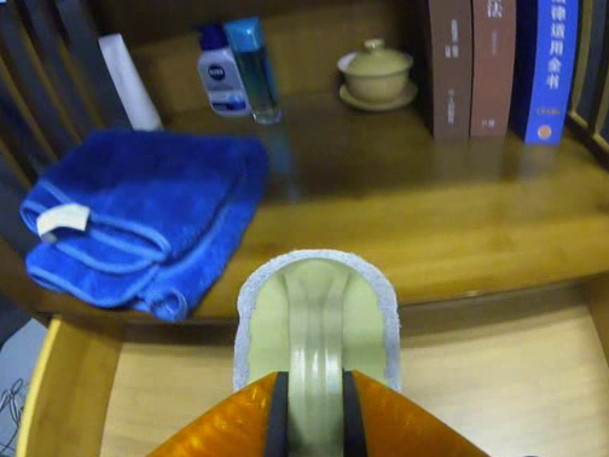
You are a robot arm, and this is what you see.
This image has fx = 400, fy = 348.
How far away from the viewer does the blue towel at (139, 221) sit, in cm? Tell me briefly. About 26.0 centimeters.
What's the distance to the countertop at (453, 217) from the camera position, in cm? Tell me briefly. About 28.4 centimeters from the camera.
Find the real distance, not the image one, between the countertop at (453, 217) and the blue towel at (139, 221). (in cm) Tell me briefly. ~22.9 centimeters
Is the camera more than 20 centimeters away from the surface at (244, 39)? yes
